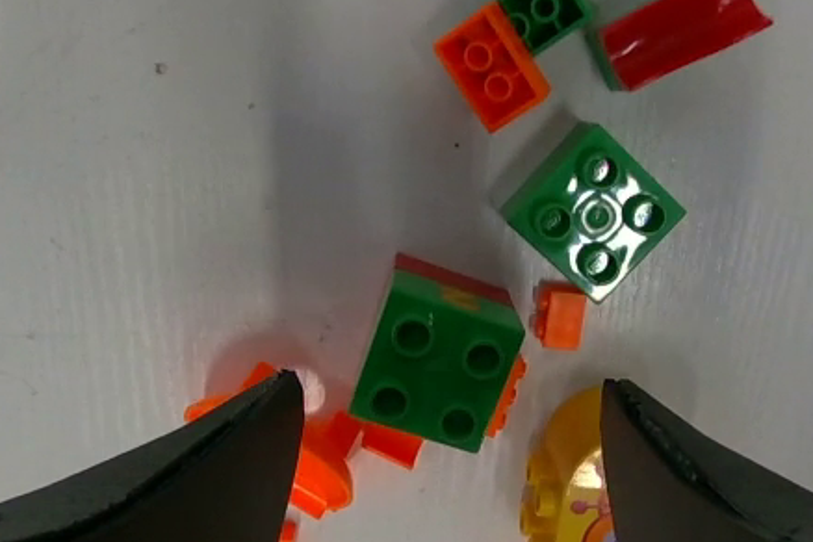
Operator: How far must the arm move sideways so the gripper is aligned with the green square brick located at [589, 208]? (Unit: cm) Roughly is fine. Return JSON. Use signs: + is right.
Robot: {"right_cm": 3}
Operator: Camera distance of the green square brick located at [589, 208]? (Unit: cm) Roughly is fine. Return JSON.
Robot: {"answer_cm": 17}
